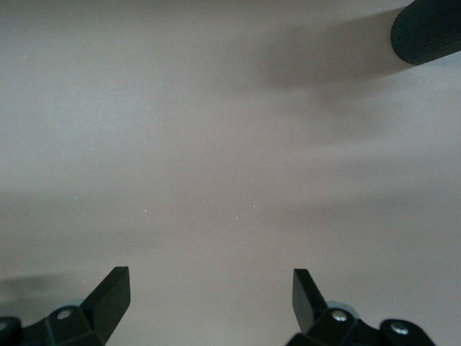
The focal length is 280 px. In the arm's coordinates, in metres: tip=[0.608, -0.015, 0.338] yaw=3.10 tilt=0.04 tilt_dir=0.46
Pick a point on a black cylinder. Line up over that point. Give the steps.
Black cylinder: at (426, 29)
Going straight down, the gripper lands at: (231, 181)
Gap right in the image ~ 0.266 m
Gap up in the image ~ 0.218 m
Image right, in the arm's axes = (cos(yaw), sin(yaw)) = (cos(3.10), sin(3.10)) = (-0.999, 0.042)
Image up, in the arm's axes = (-sin(yaw), cos(yaw)) = (-0.042, -0.999)
Move = gap right * image right + gap up * image up = 0.266 * (-0.999, 0.042) + 0.218 * (-0.042, -0.999) = (-0.275, -0.207) m
Goal = tip + move = (0.608, -0.015) + (-0.275, -0.207) = (0.333, -0.222) m
Distance to move = sqrt((-0.275)**2 + (-0.207)**2) = 0.344 m
Lined up before moving (within 0.02 m)? 0.344 >= 0.02, so no
